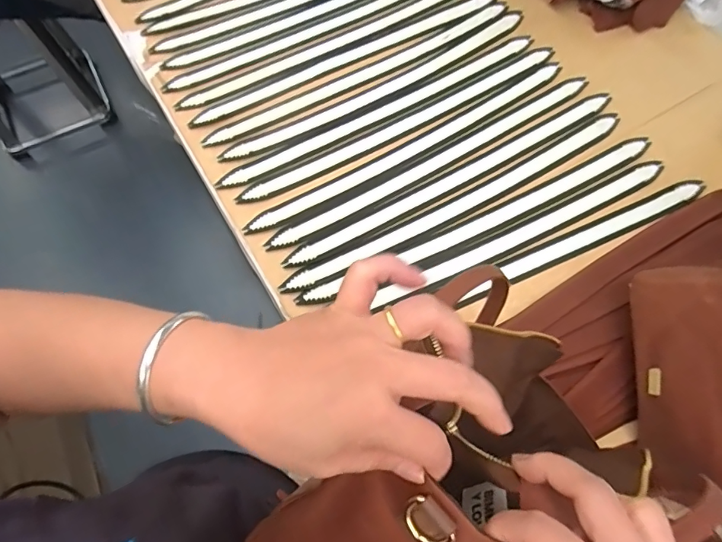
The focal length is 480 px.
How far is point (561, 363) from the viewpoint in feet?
1.83

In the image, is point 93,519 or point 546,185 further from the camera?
point 546,185

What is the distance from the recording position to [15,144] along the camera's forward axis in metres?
1.54

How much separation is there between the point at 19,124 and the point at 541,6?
184.7cm

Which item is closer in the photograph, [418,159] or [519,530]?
[519,530]

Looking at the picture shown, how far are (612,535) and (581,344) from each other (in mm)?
386

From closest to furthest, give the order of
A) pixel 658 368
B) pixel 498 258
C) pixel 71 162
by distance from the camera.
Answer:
pixel 658 368, pixel 498 258, pixel 71 162

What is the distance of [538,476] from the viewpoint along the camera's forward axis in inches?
9.94

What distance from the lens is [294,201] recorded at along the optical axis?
67.5cm

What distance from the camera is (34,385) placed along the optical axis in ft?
0.84

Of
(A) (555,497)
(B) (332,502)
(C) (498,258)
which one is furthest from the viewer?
(C) (498,258)

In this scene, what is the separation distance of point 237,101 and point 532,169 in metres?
0.47

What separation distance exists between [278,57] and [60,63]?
4.314ft

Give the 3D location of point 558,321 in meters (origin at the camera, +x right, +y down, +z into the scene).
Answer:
(0.244, 0.062, 0.588)

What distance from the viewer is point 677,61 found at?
0.78 meters

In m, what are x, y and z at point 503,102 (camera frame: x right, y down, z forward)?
(0.226, -0.268, 0.755)

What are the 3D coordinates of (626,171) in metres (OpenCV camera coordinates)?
(0.387, -0.145, 0.693)

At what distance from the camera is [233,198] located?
2.232 ft

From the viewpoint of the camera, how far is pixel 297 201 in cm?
67.5

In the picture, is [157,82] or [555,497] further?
[157,82]

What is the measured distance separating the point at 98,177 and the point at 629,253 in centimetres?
171.8

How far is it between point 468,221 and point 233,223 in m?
0.33

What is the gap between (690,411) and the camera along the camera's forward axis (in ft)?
1.56
